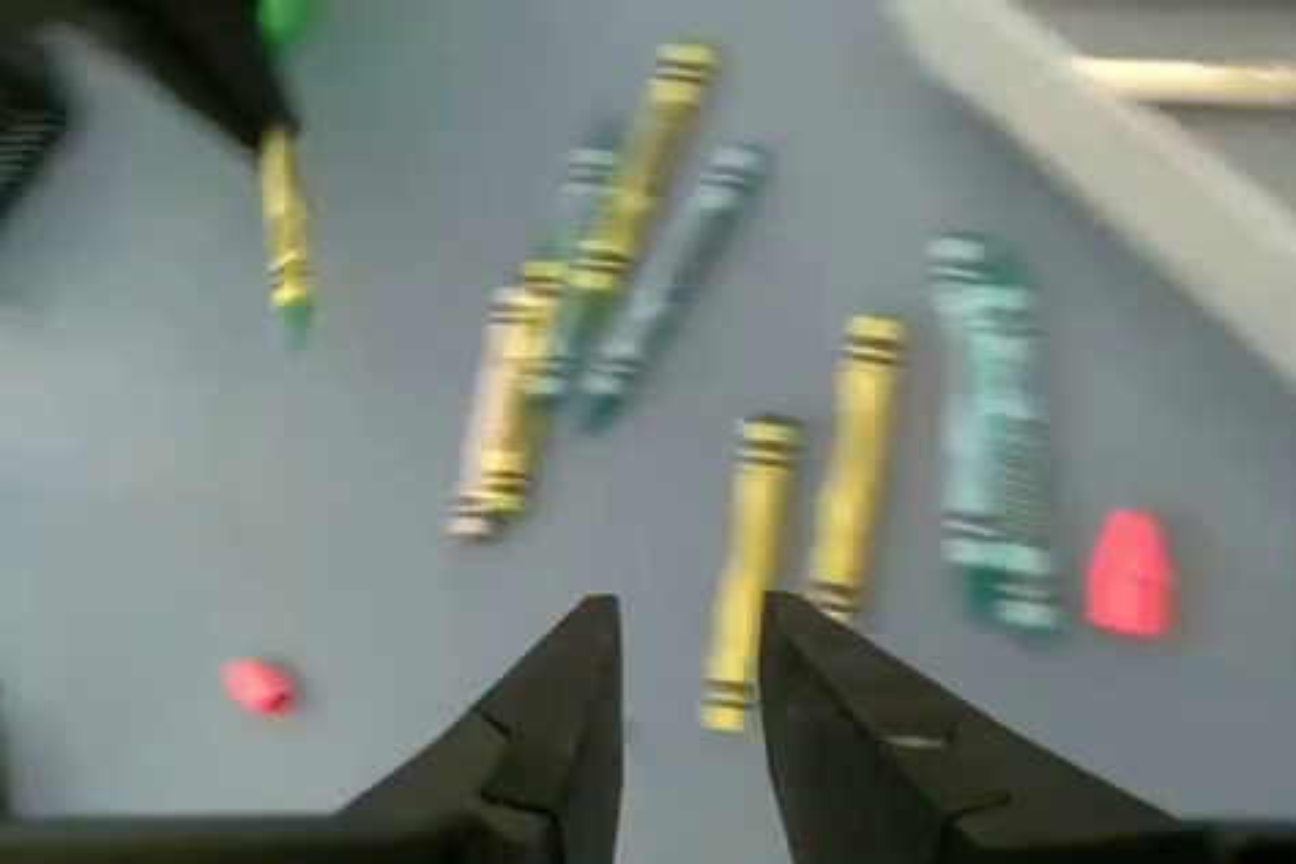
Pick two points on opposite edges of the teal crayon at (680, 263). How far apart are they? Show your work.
True span ≈ 9.1 cm
Edges: (582, 425), (752, 145)
Span in the image = sqrt((752 - 582)^2 + (425 - 145)^2) = 328 px
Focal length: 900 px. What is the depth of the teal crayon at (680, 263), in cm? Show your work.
Depth = focal length * true span / span in the image = 900 * 9.1 / 328 = 25.0 cm
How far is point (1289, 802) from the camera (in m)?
0.166
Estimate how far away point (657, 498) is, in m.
0.242
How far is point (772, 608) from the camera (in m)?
0.100
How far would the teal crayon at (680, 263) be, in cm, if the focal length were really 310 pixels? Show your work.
Depth = focal length * true span / span in the image = 310 * 9.1 / 328 = 8.6 cm
